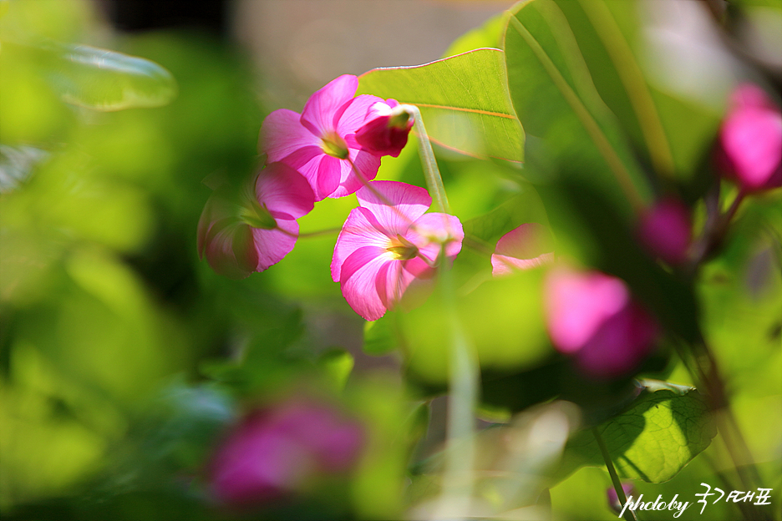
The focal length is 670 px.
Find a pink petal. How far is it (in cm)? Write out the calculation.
Pixel: (580, 305)
Opposite edges: (549, 332), (615, 277)
Size in pixels = √((615 − 549)² + (332 − 277)²) = 86 px
Real size ≈ 1.7 cm
Depth = focal length × real size ÷ size in pixels = 670 × 1.7 ÷ 86 = 13.2 cm
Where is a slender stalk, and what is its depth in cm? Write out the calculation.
Pixel: (429, 161)
Opposite edges: (411, 105), (444, 213)
Size in pixels = √((444 − 411)² + (213 − 105)²) = 113 px
Real size ≈ 2.5 cm
Depth = focal length × real size ÷ size in pixels = 670 × 2.5 ÷ 113 = 14.8 cm
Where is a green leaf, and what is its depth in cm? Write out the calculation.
Pixel: (458, 102)
Opposite edges: (371, 70), (523, 130)
Size in pixels = √((523 − 371)² + (130 − 70)²) = 163 px
Real size ≈ 4.1 cm
Depth = focal length × real size ÷ size in pixels = 670 × 4.1 ÷ 163 = 16.9 cm
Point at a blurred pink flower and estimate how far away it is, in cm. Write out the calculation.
Pixel: (282, 451)
Opposite edges: (210, 479), (357, 422)
Size in pixels = √((357 − 210)² + (479 − 422)²) = 158 px
Real size ≈ 2.9 cm
Depth = focal length × real size ÷ size in pixels = 670 × 2.9 ÷ 158 = 12.3 cm
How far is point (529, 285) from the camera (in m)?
0.133
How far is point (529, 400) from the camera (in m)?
0.139
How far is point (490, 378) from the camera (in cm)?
13.8
